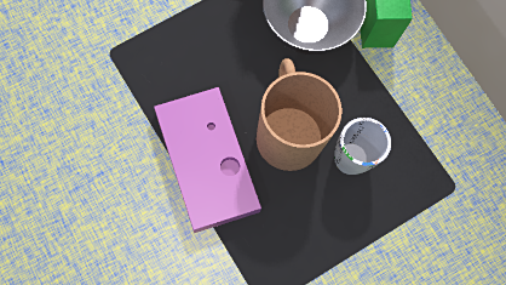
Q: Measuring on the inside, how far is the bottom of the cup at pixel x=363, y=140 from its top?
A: ~5.7 cm
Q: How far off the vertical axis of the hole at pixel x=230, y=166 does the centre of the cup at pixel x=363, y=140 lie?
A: ~13.8 cm
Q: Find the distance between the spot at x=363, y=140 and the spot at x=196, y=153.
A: ~18.5 cm
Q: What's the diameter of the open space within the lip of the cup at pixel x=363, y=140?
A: ~4.5 cm
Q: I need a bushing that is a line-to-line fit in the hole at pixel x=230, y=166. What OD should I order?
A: ~2.2 cm
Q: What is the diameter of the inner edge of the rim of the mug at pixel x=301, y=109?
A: ~7.3 cm
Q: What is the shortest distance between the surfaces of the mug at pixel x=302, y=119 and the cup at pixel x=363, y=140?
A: ~0.9 cm
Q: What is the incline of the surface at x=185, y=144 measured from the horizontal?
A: ~0°
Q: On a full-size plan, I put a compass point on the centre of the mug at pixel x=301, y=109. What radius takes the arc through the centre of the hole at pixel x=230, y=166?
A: ~7.8 cm
